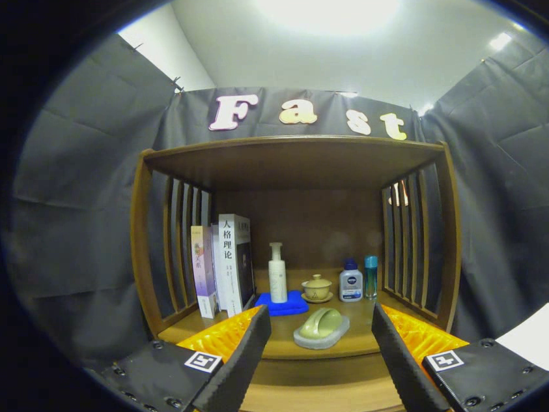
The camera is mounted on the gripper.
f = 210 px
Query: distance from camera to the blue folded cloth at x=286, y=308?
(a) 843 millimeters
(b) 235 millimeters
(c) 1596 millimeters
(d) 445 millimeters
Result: (d)
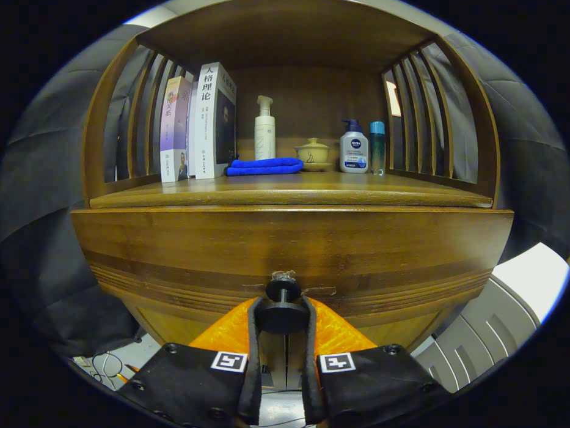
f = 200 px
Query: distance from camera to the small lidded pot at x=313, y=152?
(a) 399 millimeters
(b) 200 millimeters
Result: (a)
